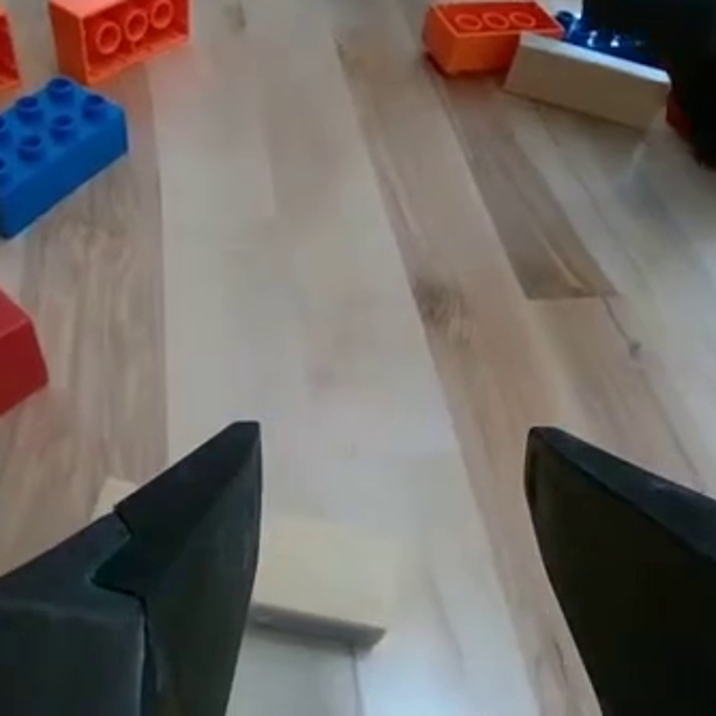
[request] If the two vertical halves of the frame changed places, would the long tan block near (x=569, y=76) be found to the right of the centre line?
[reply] no
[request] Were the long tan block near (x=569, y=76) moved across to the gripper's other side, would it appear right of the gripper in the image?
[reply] no
